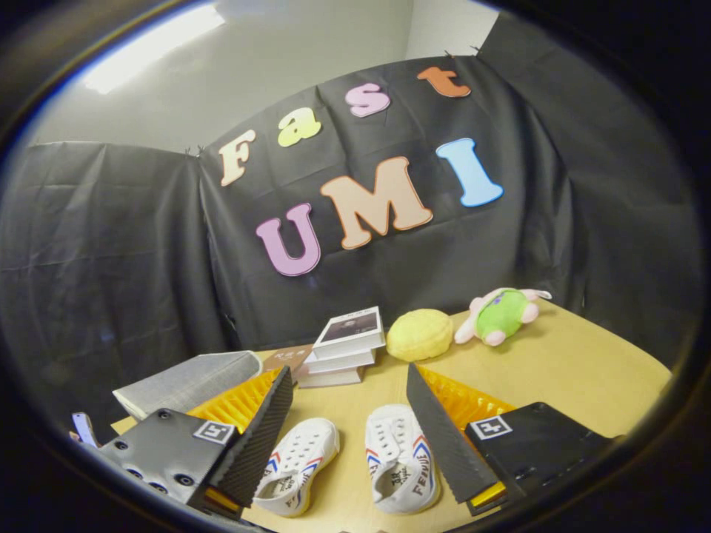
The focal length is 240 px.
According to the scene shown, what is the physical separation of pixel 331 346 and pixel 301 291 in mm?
624

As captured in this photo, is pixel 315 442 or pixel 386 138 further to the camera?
pixel 386 138

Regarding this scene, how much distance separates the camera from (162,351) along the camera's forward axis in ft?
2.459

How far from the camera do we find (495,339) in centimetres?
42.1

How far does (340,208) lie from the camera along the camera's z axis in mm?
1026

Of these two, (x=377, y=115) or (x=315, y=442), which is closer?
(x=315, y=442)

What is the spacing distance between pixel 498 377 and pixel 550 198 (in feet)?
2.745

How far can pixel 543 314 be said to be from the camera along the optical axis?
517 mm

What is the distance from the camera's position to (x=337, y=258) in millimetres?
1063

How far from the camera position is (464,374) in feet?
1.341

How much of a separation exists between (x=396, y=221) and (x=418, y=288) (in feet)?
1.059

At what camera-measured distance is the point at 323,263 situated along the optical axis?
1088 mm

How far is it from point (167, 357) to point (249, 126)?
152.6 cm

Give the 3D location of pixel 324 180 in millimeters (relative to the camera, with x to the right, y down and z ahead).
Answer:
(-139, -451, 1037)

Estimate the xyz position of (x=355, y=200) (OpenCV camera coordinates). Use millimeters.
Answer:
(-1, -325, 1002)

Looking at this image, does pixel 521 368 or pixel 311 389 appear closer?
pixel 521 368

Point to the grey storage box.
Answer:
[189,382]

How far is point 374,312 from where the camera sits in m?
0.744
